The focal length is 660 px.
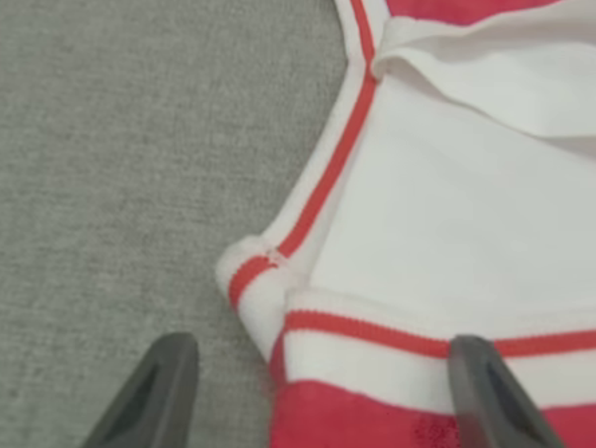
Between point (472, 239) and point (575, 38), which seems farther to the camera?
point (575, 38)

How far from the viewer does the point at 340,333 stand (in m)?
0.110

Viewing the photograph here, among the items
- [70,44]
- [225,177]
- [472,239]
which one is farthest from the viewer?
[70,44]

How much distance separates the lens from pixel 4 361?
0.397 feet

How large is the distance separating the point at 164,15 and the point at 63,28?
29 mm

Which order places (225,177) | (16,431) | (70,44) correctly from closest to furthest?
(16,431) < (225,177) < (70,44)

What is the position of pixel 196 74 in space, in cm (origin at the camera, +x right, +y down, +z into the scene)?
(-2.7, -4.0, 18.3)

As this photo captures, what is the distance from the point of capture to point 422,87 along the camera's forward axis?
167mm

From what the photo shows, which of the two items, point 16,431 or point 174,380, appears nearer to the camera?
point 174,380

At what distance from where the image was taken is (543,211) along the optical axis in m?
0.139

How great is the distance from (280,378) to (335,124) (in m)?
0.075

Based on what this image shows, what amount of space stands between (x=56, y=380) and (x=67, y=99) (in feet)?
0.271

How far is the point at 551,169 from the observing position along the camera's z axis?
147 millimetres

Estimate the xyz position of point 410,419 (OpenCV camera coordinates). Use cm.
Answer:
(1.8, 3.1, 10.2)

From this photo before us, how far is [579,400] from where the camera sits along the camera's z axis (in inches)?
4.28

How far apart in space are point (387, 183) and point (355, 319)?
0.130 feet

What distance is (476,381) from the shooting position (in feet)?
0.286

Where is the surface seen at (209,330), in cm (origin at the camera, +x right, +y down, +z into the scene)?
(-1.7, 2.1, 12.6)

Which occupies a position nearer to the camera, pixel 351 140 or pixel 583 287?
pixel 583 287

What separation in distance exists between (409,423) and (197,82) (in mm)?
114

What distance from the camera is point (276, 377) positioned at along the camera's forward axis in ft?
0.360

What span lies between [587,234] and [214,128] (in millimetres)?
91

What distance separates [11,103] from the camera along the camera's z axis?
0.172 metres
